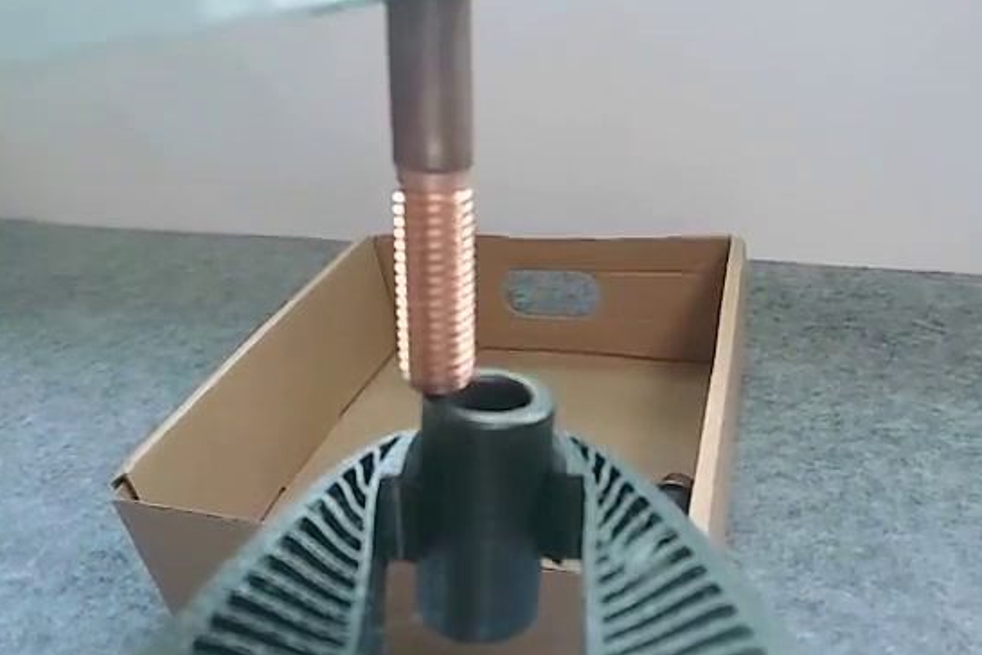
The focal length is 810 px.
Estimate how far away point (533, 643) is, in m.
0.240
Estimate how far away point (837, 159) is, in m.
0.428
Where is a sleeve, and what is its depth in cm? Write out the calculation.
Location: (481, 526)
Edge pixels: (471, 642), (510, 375)
Size in the image = sqrt((510 - 471)**2 + (642 - 375)**2) = 270 px
True size ~ 4.0 cm
Depth = focal length * true size / size in the image = 810 * 4.0 / 270 = 12.0 cm
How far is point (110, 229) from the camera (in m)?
0.690
